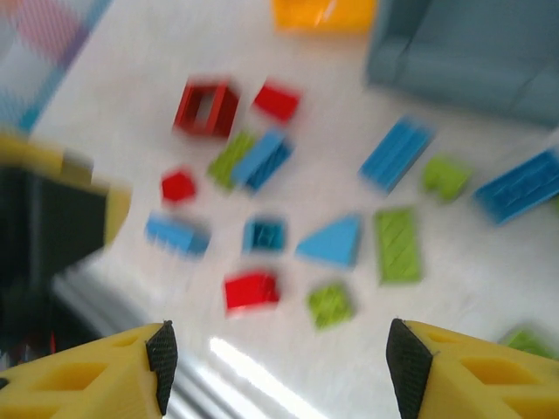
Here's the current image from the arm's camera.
1. If the blue brick @ (530, 183) were knocked straight sideways toward the farther of the photo's left and right edges, which edge would it head for, right or left?
left
2. From the camera's view, the small green square @ (328, 303) is not on which side of the blue brick @ (530, 183): right or left?
right
